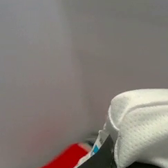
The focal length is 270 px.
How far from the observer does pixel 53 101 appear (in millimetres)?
1054

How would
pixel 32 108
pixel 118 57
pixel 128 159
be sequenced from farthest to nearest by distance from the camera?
pixel 32 108 > pixel 118 57 > pixel 128 159

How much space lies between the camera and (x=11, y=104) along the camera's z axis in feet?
3.197

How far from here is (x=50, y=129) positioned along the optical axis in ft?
3.549

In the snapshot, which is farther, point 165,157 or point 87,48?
point 87,48

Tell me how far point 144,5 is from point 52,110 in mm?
592

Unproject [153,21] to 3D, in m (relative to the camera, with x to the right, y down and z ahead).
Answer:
(0.155, -0.141, 0.598)

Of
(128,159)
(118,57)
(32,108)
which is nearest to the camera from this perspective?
(128,159)

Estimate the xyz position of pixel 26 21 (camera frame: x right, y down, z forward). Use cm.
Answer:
(-17.6, -19.8, 92.5)

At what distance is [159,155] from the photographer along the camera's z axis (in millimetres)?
102

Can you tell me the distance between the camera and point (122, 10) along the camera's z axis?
2.212 ft

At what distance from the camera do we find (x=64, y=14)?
93.0 centimetres

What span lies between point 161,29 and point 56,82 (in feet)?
1.769

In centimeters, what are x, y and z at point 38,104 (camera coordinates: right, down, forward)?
(-15.8, 7.7, 102.8)

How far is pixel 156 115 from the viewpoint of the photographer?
0.110 m

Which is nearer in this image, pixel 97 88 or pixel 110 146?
pixel 110 146

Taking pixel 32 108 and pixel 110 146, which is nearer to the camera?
pixel 110 146

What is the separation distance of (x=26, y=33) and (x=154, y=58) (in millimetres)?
466

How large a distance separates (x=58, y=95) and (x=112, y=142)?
0.951m

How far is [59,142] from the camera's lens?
1.119 metres

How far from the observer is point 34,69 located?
983mm

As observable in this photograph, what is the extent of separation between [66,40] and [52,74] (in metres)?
0.132

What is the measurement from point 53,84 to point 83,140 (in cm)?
27.0
